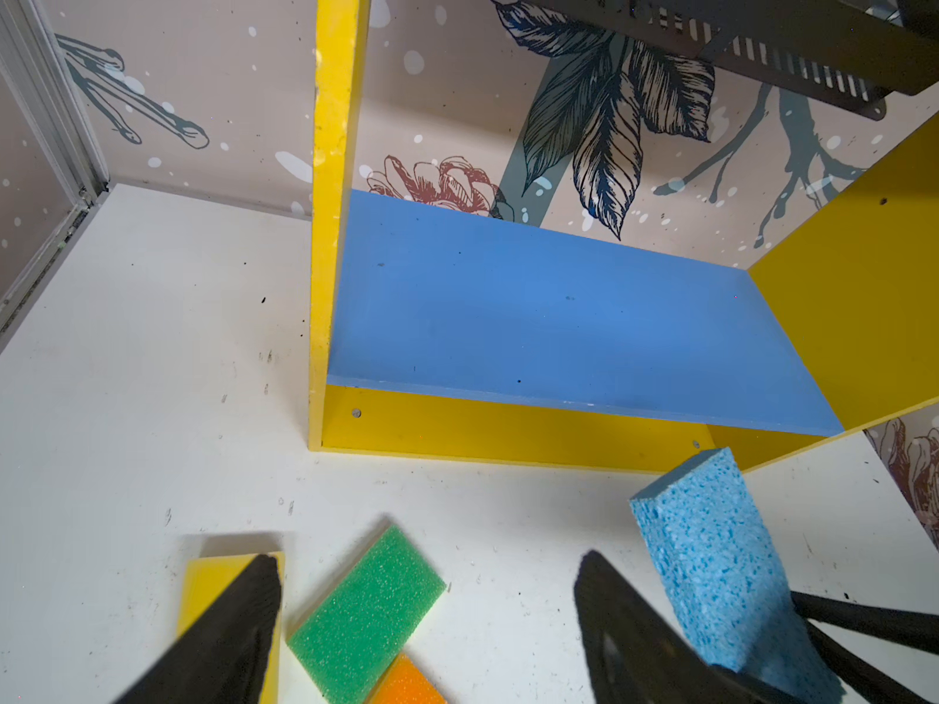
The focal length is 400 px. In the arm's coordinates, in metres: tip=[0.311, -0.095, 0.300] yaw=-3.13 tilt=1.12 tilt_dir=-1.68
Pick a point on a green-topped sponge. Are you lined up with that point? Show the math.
Green-topped sponge: at (347, 643)
Where the gripper would land if lowered straight down: (335, 630)
Gap right in the image: about 0.010 m
Gap up in the image: about -0.007 m
Image right, in the arm's axes = (cos(yaw), sin(yaw)) = (cos(-3.13), sin(-3.13)) = (-1.000, -0.012)
Image up, in the arm's axes = (-sin(yaw), cos(yaw)) = (0.012, -1.000)
Move = gap right * image right + gap up * image up = 0.010 * (-1.000, -0.012) + (-0.007) * (0.012, -1.000) = (-0.010, 0.007) m
New position = tip + move = (0.311, -0.095) + (-0.010, 0.007) = (0.301, -0.088) m
Distance to move = sqrt((-0.010)^2 + 0.007^2) = 0.012 m
Lined up (within 0.02 m)? 0.012 < 0.02, so yes
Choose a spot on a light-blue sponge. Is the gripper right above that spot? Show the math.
Light-blue sponge: at (703, 529)
Where the gripper would land if lowered straight down: (335, 630)
Gap right in the image: about 0.155 m
Gap up in the image: about 0.029 m
Image right, in the arm's axes = (cos(yaw), sin(yaw)) = (cos(-3.13), sin(-3.13)) = (-1.000, -0.012)
Image up, in the arm's axes = (-sin(yaw), cos(yaw)) = (0.012, -1.000)
Move = gap right * image right + gap up * image up = 0.155 * (-1.000, -0.012) + 0.029 * (0.012, -1.000) = (-0.155, -0.031) m
New position = tip + move = (0.311, -0.095) + (-0.155, -0.031) = (0.156, -0.126) m
Distance to move = sqrt((-0.155)^2 + (-0.031)^2) = 0.158 m
Lined up (within 0.02 m)? 0.158 >= 0.02, so no
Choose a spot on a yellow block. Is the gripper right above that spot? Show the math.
Yellow block: at (210, 573)
Where the gripper would land if lowered straight down: (335, 630)
Gap right in the image: about -0.097 m
Gap up in the image: about 0.033 m
Image right, in the arm's axes = (cos(yaw), sin(yaw)) = (cos(-3.13), sin(-3.13)) = (-1.000, -0.012)
Image up, in the arm's axes = (-sin(yaw), cos(yaw)) = (0.012, -1.000)
Move = gap right * image right + gap up * image up = -0.097 * (-1.000, -0.012) + 0.033 * (0.012, -1.000) = (0.097, -0.032) m
New position = tip + move = (0.311, -0.095) + (0.097, -0.032) = (0.408, -0.127) m
Distance to move = sqrt(0.097^2 + (-0.032)^2) = 0.102 m
Lined up (within 0.02 m)? 0.102 >= 0.02, so no
